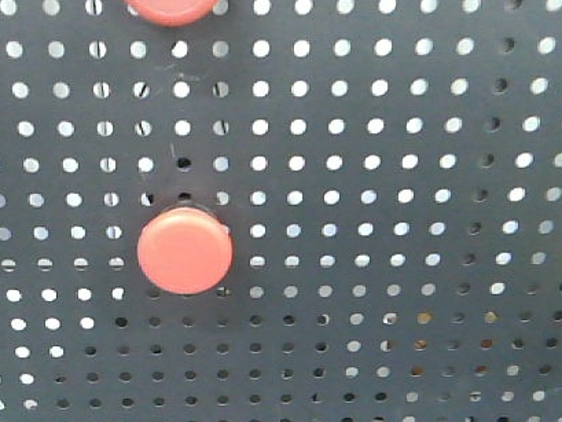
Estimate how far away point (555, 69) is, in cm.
26.9
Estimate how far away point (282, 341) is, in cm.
32.2
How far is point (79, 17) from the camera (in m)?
0.256
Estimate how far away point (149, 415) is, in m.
0.340
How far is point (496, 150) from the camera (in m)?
0.283
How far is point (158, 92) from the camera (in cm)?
26.9
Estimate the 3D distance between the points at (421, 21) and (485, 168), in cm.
7.0
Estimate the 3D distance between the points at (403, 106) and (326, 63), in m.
0.037
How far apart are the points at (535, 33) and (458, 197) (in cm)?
7.1
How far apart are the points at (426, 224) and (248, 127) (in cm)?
9.1
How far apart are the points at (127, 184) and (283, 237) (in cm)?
7.2
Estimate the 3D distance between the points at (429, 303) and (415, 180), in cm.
6.3
